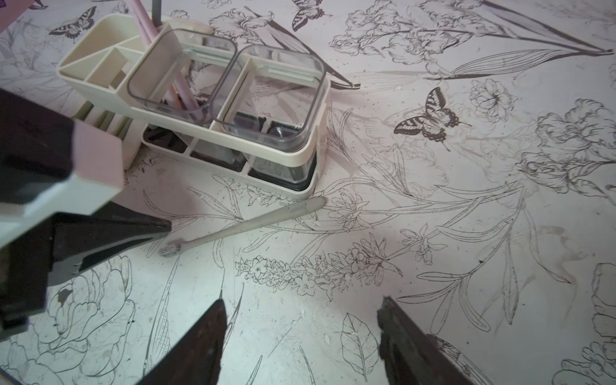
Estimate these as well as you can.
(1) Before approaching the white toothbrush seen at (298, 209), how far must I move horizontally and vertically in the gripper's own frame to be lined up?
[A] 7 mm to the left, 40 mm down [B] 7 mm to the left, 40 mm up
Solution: A
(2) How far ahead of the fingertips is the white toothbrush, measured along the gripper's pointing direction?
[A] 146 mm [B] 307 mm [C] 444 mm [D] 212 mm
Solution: A
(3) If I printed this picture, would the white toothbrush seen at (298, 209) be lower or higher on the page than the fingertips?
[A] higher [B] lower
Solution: A
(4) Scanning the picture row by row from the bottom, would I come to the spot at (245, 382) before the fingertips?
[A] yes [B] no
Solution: A
